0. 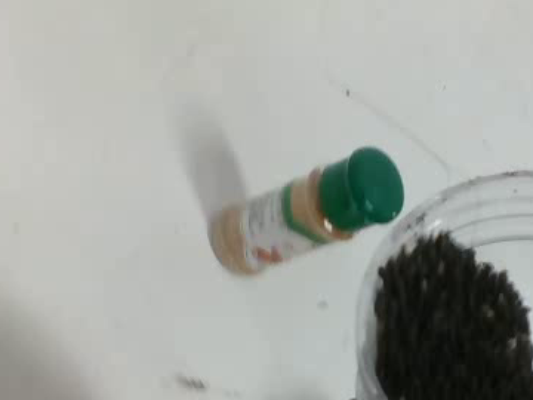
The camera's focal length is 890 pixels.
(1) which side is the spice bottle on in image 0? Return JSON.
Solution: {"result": "right"}
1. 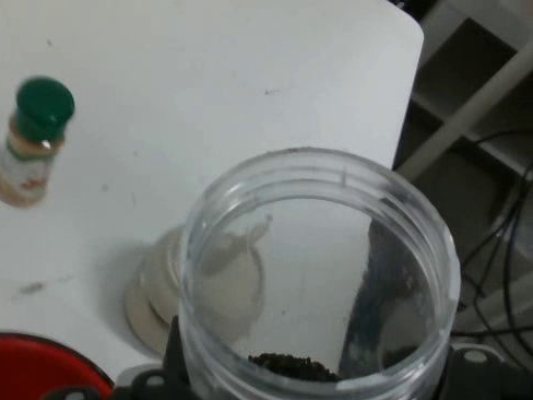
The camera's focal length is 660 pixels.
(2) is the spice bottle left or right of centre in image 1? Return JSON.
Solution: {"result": "left"}
